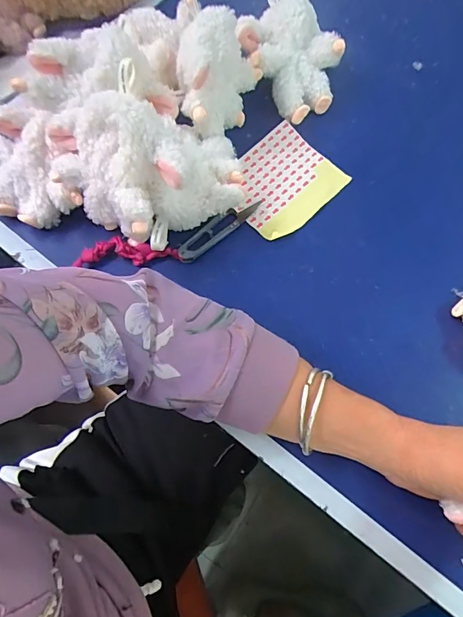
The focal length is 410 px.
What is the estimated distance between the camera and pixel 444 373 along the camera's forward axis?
1.263 feet

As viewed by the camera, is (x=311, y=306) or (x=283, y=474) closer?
(x=283, y=474)

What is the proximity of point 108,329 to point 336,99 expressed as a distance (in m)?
0.377

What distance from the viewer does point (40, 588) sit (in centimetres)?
24.7

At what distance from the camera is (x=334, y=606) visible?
0.743 meters

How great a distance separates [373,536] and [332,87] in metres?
0.459

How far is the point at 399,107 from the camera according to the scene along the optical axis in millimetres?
478

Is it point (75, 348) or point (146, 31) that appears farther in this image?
point (146, 31)

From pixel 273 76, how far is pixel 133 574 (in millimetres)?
542

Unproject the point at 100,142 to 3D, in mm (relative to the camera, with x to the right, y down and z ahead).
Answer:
(-108, -137, 341)

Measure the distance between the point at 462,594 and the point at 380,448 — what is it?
13.9 centimetres

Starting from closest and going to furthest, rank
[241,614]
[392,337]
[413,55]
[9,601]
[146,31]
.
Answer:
[9,601] → [392,337] → [146,31] → [413,55] → [241,614]

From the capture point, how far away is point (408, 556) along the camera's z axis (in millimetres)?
334

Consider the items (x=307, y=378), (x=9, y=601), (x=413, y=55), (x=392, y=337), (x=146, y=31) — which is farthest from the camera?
(x=413, y=55)

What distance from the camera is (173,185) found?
347mm

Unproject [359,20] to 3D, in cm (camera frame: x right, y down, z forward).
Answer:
(16.7, -37.6, 54.0)

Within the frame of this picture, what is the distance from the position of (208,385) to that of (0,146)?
0.299 metres

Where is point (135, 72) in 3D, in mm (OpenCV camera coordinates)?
(-76, -186, 326)

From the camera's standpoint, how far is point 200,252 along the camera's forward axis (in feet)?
1.348

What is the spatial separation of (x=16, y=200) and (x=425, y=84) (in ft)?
1.564

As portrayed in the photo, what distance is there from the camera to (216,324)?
0.315 m

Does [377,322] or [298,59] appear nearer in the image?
[377,322]

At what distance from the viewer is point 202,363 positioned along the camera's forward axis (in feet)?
1.014
